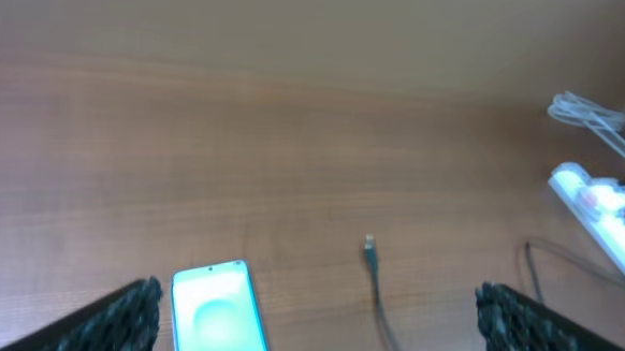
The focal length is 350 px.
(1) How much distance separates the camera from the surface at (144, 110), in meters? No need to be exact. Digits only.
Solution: 0.45
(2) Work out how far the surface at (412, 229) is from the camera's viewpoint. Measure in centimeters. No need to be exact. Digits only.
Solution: 43
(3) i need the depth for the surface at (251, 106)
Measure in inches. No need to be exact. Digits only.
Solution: 20
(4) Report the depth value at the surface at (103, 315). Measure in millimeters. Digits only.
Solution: 75
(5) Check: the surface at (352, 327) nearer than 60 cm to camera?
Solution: Yep
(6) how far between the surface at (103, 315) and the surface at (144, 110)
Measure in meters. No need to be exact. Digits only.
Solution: 0.43
